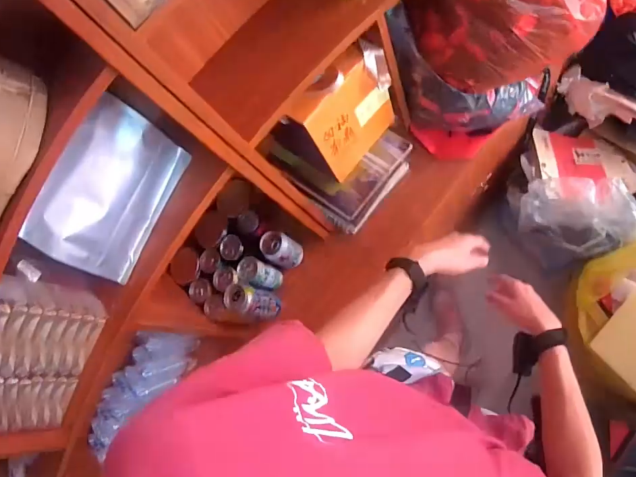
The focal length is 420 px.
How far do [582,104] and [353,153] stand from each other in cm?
79.0

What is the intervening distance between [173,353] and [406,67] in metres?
0.804

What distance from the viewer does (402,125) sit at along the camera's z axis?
0.915 meters

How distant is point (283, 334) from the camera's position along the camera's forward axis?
0.444m

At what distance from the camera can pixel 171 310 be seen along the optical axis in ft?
2.903

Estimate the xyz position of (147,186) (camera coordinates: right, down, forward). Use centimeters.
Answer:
(-26.3, -7.9, 59.1)

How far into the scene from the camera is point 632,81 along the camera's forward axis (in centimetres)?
130.0

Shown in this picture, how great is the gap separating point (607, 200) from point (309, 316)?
2.864ft

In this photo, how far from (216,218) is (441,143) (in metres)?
0.554

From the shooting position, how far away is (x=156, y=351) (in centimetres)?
89.7

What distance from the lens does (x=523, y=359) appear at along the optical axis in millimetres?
578

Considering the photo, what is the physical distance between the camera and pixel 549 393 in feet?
1.589

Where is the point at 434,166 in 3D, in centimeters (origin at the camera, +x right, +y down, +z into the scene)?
(26.7, -16.9, 92.7)

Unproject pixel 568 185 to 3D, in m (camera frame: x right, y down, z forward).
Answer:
(0.679, -0.158, 0.984)

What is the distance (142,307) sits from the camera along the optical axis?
0.880 meters

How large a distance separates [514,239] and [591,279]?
1.695ft

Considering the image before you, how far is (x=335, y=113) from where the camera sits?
721 mm
